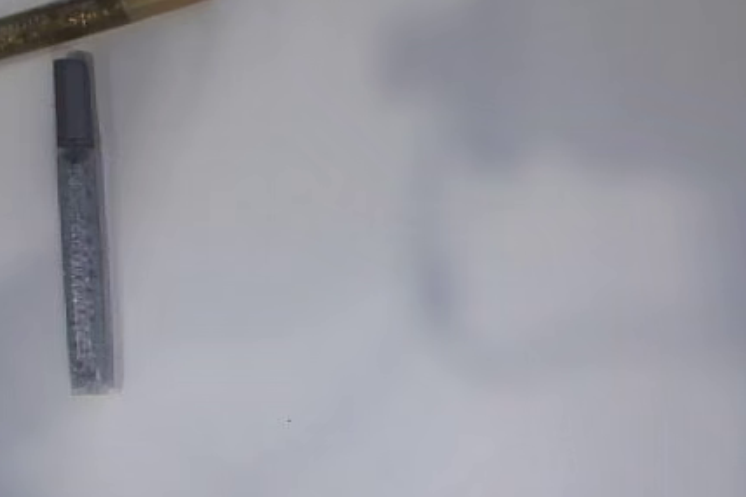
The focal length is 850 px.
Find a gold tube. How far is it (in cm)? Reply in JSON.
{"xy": [56, 25], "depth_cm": 32.9}
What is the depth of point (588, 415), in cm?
32.0
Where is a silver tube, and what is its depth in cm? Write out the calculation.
Location: (86, 246)
Endpoints: (72, 53), (95, 394)
Size in the image = sqrt((95 - 72)**2 + (394 - 53)**2) = 342 px
Physical size ~ 13.3 cm
Depth = focal length * physical size / size in the image = 850 * 13.3 / 342 = 33.1 cm
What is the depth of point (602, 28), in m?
0.30
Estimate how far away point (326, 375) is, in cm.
33.8
